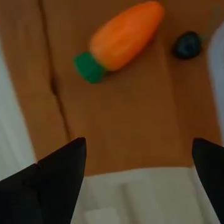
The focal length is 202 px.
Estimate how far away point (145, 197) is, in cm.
22.7
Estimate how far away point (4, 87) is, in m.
0.238
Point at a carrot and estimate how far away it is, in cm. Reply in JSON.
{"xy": [120, 37], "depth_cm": 17.0}
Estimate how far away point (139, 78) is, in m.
0.200
